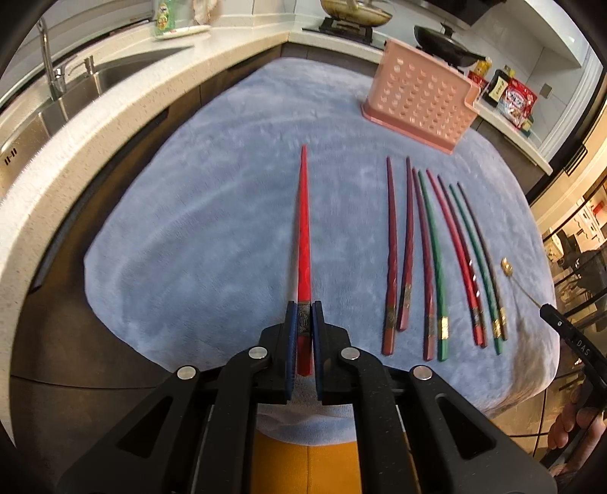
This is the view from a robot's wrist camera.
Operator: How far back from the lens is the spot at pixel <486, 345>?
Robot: From the lens, the spot at pixel <486, 345> is about 6.6 inches away.
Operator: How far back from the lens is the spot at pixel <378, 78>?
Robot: From the lens, the spot at pixel <378, 78> is about 11.0 inches away.
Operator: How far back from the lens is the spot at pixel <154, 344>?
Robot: From the lens, the spot at pixel <154, 344> is about 5.1 inches away.
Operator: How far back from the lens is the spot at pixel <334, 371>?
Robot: From the lens, the spot at pixel <334, 371> is about 2.7 inches away.
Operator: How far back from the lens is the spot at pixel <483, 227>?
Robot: From the lens, the spot at pixel <483, 227> is about 10.3 inches away.
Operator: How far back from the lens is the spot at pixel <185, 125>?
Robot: From the lens, the spot at pixel <185, 125> is about 9.7 inches away.
